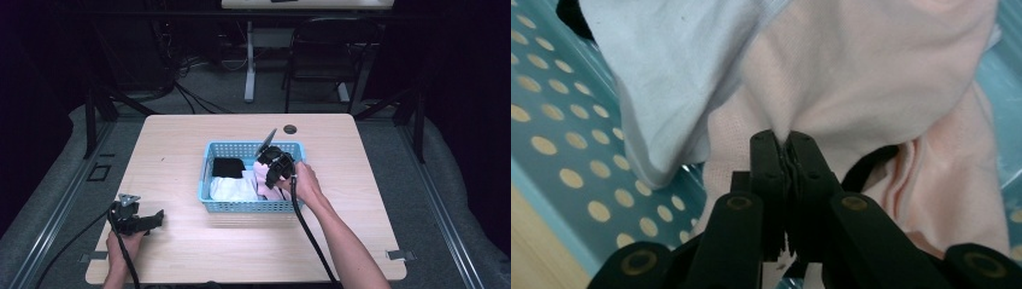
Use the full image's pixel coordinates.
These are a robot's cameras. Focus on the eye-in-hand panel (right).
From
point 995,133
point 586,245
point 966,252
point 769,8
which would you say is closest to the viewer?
point 966,252

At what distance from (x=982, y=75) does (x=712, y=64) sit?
0.440 feet

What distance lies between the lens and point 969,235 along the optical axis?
116mm

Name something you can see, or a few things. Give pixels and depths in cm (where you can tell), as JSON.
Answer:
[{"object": "white cloth", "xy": [668, 53], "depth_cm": 13.4}, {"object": "basket wall", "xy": [521, 108], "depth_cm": 10.4}, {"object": "pink cloth", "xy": [848, 94]}]

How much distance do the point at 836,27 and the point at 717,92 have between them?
0.184 ft

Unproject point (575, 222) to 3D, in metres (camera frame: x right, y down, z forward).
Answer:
(-0.060, 0.024, 0.092)

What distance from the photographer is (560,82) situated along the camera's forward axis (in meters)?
0.135

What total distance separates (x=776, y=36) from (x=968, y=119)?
93 mm

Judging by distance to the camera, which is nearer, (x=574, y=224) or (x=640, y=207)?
(x=574, y=224)

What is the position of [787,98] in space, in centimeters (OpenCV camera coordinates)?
(0.7, -1.5, 10.1)

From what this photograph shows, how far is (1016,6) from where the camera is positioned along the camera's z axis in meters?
0.149

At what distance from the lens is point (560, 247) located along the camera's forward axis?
0.180 metres

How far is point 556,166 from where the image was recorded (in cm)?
10.1

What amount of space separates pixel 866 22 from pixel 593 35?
0.128m

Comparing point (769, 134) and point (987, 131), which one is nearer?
point (769, 134)

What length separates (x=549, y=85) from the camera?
0.127 metres

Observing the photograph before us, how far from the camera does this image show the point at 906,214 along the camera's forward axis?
0.133 metres

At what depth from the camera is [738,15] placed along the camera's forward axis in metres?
0.120
